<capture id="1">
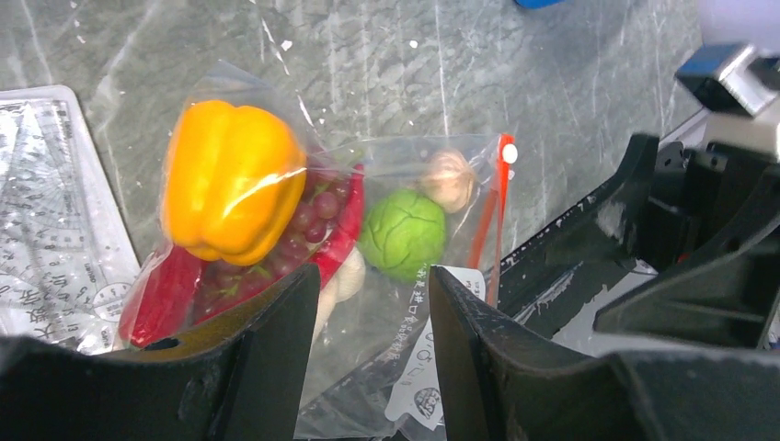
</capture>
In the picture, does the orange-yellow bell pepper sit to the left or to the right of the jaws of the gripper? left
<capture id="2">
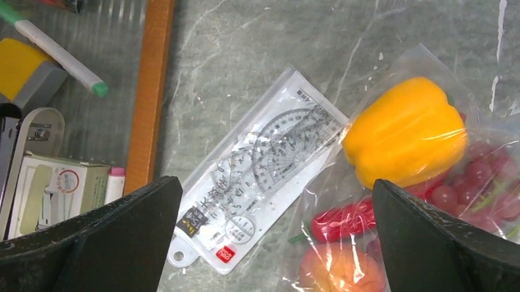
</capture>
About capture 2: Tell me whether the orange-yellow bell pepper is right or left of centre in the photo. right
